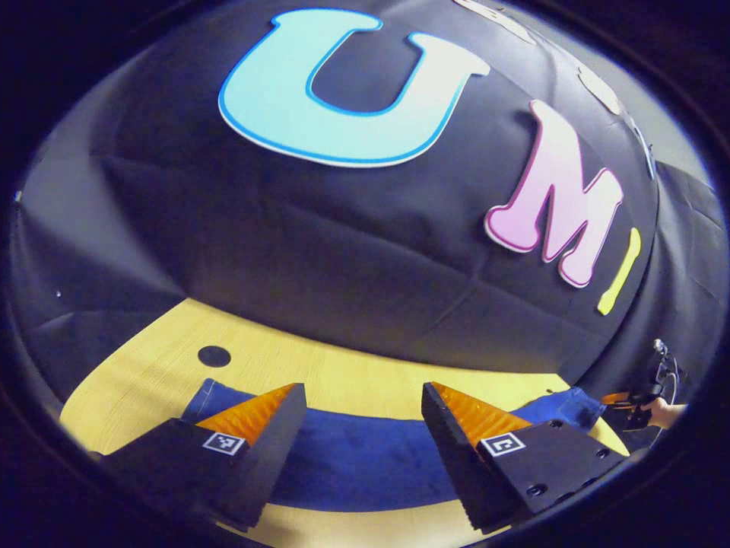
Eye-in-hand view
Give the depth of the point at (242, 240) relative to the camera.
25.6 centimeters.

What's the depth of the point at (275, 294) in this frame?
30.3 centimeters.

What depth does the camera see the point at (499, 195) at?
22.3 centimeters.

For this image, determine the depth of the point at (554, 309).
33.3 centimeters.

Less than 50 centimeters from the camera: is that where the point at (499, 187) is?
Yes.

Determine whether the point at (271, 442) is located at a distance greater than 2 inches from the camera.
Yes.

